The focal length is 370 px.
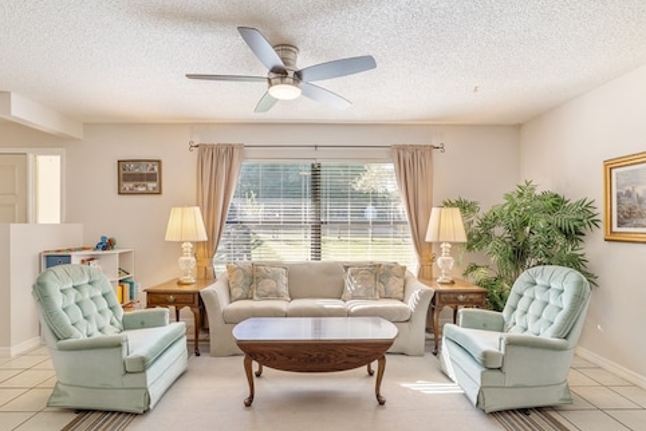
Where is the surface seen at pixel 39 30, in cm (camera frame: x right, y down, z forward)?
(-185, -121, 245)

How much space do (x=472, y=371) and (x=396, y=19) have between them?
7.99 feet

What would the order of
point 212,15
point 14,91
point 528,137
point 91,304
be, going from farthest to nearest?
1. point 528,137
2. point 14,91
3. point 91,304
4. point 212,15

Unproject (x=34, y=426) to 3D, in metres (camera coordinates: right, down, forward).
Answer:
(-1.88, 1.37, 2.37)

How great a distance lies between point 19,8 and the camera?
2.21 metres

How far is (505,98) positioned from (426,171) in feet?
4.06

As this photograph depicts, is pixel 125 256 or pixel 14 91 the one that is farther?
pixel 125 256

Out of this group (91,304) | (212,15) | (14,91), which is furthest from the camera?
(14,91)

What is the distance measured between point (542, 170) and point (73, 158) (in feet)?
19.0

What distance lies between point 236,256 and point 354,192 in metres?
1.73

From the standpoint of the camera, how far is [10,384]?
2986mm

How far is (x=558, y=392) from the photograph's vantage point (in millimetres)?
2537

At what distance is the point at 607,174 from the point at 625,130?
15.3 inches

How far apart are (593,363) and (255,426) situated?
10.5ft

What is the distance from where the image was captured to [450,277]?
13.7 feet

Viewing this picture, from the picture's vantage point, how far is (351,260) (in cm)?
471

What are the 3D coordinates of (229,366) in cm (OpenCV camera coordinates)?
(-87, 141, 340)

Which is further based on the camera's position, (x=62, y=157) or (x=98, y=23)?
(x=62, y=157)

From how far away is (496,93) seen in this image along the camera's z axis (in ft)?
11.9

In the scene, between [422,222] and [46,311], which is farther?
[422,222]

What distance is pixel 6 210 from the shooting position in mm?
4723

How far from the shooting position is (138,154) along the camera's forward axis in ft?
15.6

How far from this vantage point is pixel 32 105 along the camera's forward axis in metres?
3.89
